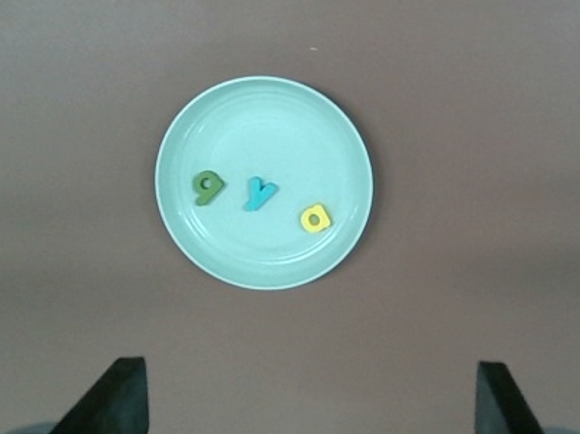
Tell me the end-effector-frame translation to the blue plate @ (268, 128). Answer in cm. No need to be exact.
6 to the left; 6 up; 36 forward
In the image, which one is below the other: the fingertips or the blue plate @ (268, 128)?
the fingertips
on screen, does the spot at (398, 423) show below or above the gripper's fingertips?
below
